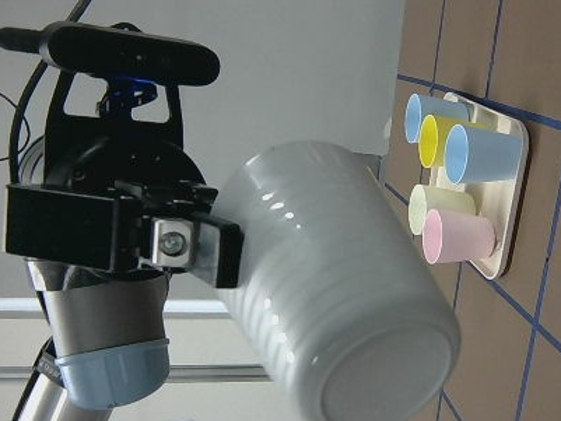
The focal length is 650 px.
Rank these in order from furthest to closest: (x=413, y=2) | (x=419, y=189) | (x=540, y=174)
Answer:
(x=413, y=2), (x=419, y=189), (x=540, y=174)

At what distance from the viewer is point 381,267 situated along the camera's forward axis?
223 mm

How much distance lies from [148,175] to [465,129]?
0.564m

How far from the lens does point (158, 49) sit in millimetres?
329

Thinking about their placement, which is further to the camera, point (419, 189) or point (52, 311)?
point (419, 189)

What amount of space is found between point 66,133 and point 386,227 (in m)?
0.172

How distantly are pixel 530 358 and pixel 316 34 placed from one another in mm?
1514

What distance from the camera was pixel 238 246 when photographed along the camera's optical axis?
235mm

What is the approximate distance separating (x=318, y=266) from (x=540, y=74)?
64.8 cm

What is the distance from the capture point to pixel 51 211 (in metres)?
0.241

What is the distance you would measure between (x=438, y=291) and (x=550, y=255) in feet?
1.838

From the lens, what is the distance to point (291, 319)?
21.9 cm

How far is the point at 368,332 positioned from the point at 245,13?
193.7 centimetres

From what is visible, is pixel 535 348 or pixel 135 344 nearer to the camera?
pixel 135 344

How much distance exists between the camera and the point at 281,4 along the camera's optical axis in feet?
6.673

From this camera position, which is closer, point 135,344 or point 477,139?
point 135,344

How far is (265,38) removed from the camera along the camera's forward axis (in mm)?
2056

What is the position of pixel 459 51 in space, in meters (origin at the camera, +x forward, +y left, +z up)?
(1.025, -0.291, 0.260)

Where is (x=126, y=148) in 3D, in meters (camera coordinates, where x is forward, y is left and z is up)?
(0.319, 0.073, 0.030)

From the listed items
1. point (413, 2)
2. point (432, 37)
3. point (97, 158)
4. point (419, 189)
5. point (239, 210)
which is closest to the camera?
point (239, 210)

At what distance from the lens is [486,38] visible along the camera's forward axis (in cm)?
92.4

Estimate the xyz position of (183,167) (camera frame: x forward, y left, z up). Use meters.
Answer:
(0.328, 0.048, 0.022)

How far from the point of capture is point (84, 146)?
0.316m
